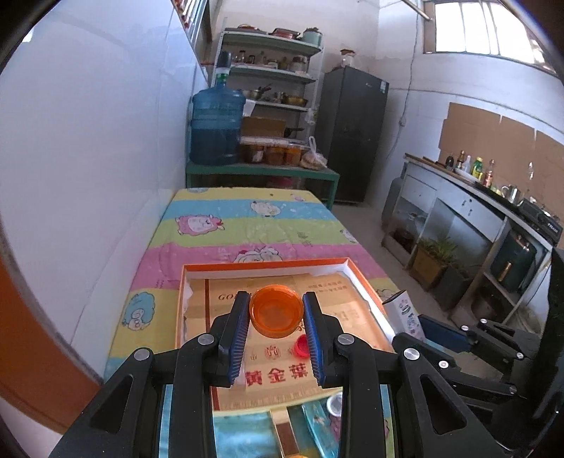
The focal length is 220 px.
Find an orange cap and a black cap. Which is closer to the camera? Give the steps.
Orange cap: at (275, 307), depth ≈ 12.1 cm
Black cap: at (224, 62), depth ≈ 75.9 cm
Depths: 12.1 < 75.9
Closer: orange cap
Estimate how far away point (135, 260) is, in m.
0.344
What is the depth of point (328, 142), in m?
1.959
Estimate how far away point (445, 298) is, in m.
1.030
